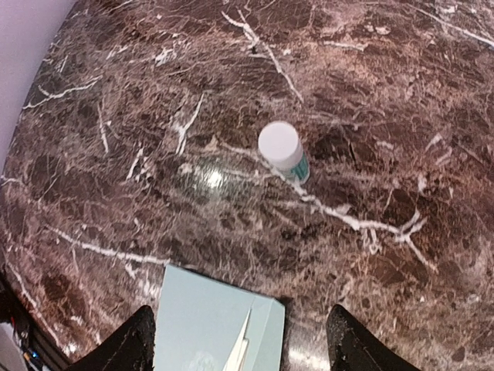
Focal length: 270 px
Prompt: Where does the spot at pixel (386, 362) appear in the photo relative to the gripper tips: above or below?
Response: Below

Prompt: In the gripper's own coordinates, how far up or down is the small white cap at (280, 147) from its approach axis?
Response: Up by 0.044 m

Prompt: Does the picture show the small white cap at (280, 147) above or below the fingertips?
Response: Above

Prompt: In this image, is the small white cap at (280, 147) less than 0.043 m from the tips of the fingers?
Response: No

